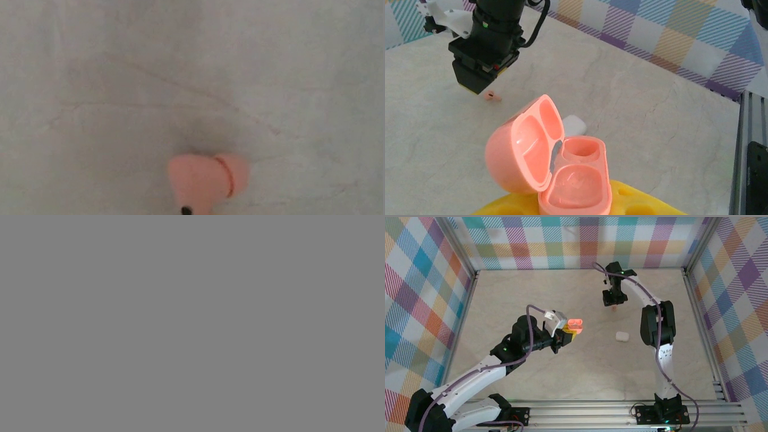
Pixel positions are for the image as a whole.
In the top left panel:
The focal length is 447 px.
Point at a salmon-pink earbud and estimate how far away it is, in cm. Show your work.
Location: (205, 182)
Endpoints: (176, 156), (224, 199)
Apparent span = √((224 - 176)² + (199 - 156)²) = 64 px
Real span ≈ 1.7 cm
Depth = focal length · real span / apparent span = 447 · 1.7 / 64 = 11.9 cm
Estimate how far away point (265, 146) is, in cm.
13.0
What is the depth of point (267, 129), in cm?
12.9
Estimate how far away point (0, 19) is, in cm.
12.6
